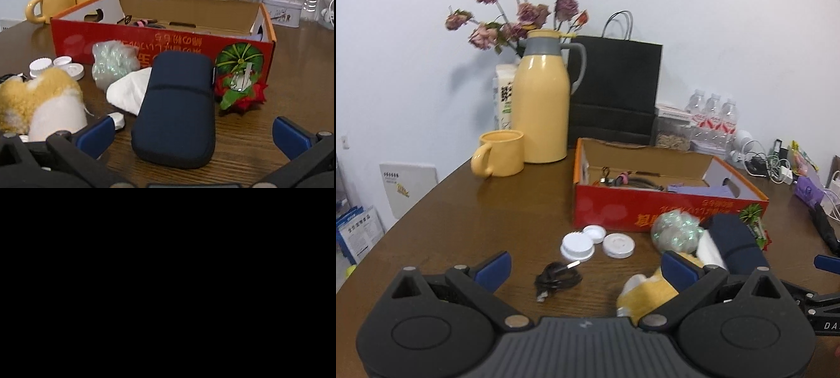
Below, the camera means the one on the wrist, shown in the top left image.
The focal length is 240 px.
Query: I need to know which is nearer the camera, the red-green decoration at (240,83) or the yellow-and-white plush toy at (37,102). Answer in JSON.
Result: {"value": "yellow-and-white plush toy"}
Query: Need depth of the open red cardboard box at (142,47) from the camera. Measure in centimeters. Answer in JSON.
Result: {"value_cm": 31}
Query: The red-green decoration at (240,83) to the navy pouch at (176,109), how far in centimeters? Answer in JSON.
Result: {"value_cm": 9}
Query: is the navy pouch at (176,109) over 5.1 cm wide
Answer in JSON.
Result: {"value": true}
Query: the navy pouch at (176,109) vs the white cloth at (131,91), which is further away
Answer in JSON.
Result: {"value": "white cloth"}
